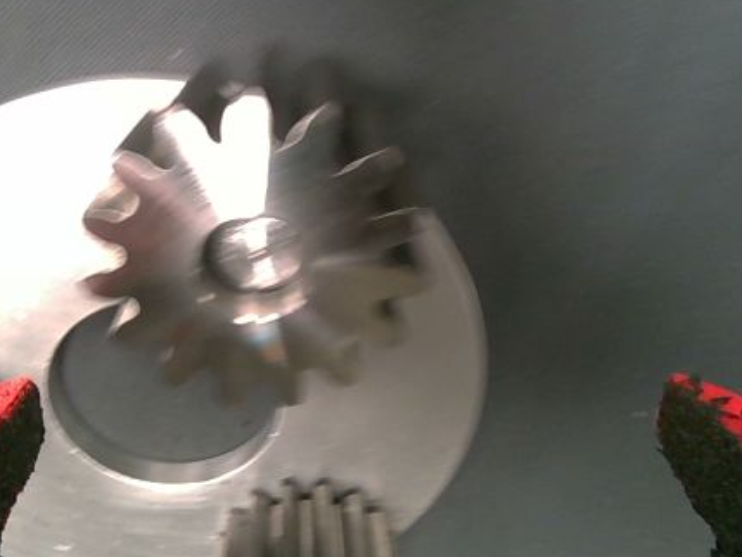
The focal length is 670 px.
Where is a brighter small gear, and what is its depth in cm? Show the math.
Location: (260, 274)
Edges: (248, 90), (257, 379)
Span in pixels = sqrt((257 - 248)^2 + (379 - 90)^2) = 289 px
Actual span: about 4.8 cm
Depth = focal length * actual span / span in pixels = 670 * 4.8 / 289 = 11.1 cm
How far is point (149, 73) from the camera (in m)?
0.118
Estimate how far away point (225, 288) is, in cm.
10.6
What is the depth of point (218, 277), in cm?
10.5
